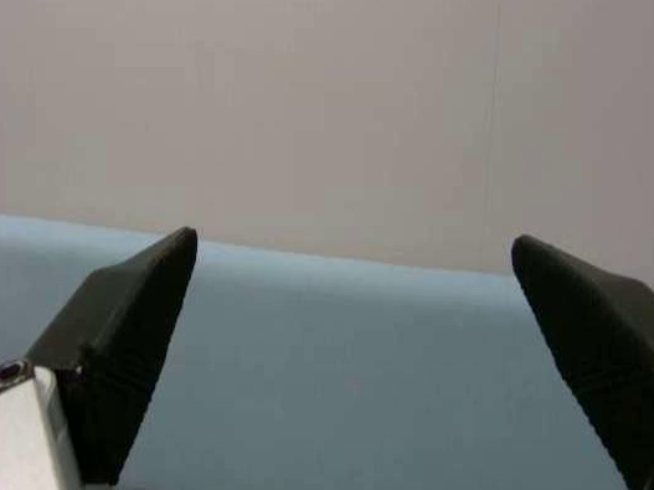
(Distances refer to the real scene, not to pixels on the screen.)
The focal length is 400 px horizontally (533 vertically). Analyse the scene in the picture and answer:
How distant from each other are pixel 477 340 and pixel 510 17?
25.0cm

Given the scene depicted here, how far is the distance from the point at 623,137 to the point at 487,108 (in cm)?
12.8

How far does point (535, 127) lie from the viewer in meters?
0.404

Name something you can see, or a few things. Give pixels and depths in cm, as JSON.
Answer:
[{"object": "plain wall", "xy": [299, 71], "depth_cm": 44.2}]

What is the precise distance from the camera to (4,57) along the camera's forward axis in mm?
501

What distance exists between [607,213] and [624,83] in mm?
95

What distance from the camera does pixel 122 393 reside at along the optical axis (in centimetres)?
8.4

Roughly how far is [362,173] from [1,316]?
40.6cm

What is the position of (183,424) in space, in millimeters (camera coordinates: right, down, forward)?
(-139, 130, 384)

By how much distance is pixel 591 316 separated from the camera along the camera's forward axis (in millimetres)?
94

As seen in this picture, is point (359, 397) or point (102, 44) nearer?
point (359, 397)

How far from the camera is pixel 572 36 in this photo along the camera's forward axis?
394 mm

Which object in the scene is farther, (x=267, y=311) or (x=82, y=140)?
(x=82, y=140)

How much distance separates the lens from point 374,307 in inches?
13.30

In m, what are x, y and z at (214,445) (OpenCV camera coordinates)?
(-0.112, 0.149, 0.394)

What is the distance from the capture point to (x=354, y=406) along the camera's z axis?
344 millimetres

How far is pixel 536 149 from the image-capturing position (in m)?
0.404
